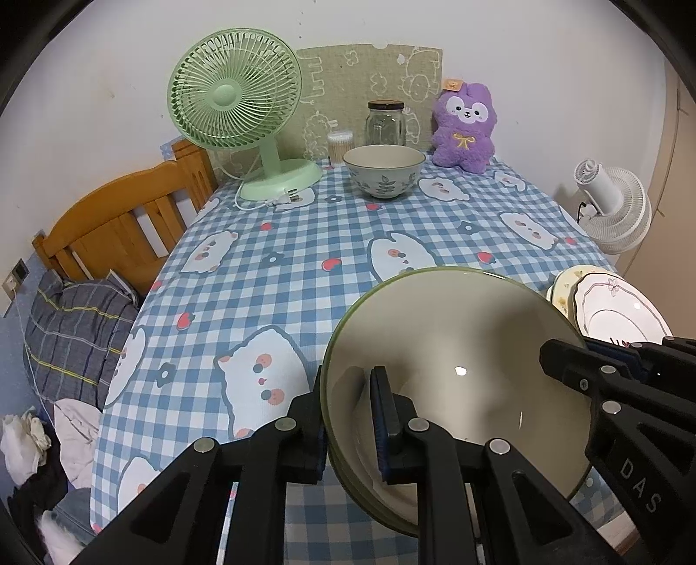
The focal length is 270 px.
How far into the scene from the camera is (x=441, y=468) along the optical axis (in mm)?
58

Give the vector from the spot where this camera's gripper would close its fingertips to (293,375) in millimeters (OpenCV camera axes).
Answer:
(-47, 24, 81)

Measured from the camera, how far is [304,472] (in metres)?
0.07

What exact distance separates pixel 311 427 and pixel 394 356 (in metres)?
0.06

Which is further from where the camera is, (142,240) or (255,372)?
(142,240)

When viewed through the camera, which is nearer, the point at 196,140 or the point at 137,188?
the point at 196,140

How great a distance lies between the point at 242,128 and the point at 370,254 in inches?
10.80

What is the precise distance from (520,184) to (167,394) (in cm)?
64.6

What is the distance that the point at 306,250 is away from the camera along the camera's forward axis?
0.32 metres

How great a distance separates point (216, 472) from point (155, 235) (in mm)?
825

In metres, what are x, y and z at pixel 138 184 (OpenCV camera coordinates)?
(-0.555, -0.313, 0.478)

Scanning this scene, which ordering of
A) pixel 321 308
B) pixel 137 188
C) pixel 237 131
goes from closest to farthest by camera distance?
1. pixel 321 308
2. pixel 237 131
3. pixel 137 188

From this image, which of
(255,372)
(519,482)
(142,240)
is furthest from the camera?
(142,240)

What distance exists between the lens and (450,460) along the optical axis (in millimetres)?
61

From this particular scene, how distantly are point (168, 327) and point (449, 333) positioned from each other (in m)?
0.29

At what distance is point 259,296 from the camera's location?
27.5 cm

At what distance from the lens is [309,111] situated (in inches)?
18.39

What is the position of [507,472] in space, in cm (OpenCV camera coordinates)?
(4.2, 4.5, 5.2)

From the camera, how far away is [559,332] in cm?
10.5

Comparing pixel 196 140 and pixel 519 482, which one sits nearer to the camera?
pixel 519 482

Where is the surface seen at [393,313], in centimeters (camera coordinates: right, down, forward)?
(2.0, 0.5, 12.8)

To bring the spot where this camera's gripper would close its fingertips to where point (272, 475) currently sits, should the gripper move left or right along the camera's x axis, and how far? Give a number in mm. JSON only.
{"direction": "left", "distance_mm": 20}

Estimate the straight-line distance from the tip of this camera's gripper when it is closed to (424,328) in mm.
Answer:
45

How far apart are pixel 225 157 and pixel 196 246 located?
0.31m

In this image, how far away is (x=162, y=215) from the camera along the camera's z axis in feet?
1.85

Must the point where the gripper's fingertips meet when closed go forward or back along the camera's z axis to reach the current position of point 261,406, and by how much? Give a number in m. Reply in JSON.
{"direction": "forward", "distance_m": 0.064}

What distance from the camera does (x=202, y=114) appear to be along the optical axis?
271 millimetres
